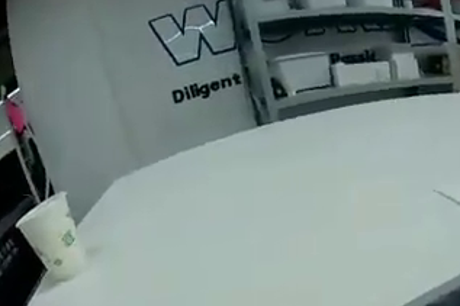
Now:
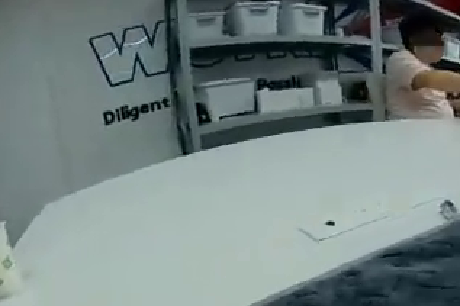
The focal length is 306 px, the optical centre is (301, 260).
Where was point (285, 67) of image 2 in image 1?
[356, 41]
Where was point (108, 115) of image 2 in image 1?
[177, 93]
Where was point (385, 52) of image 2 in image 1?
[458, 24]
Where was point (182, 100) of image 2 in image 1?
[254, 76]
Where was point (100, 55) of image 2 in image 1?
[162, 36]
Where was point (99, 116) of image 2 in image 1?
[167, 95]
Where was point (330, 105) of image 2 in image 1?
[407, 78]
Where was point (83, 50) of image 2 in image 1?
[143, 32]
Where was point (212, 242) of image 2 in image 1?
[343, 209]
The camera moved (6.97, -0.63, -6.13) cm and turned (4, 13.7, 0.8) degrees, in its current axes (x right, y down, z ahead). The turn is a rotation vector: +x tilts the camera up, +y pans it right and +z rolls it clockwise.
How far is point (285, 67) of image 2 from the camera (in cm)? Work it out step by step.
Same point in image 1: (356, 41)
Lens distortion: too large to triangulate
Depth by eye ≈ 233.5 cm
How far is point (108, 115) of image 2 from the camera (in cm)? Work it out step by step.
Same point in image 1: (177, 93)
Lens distortion: too large to triangulate
Depth by eye ≈ 175.9 cm
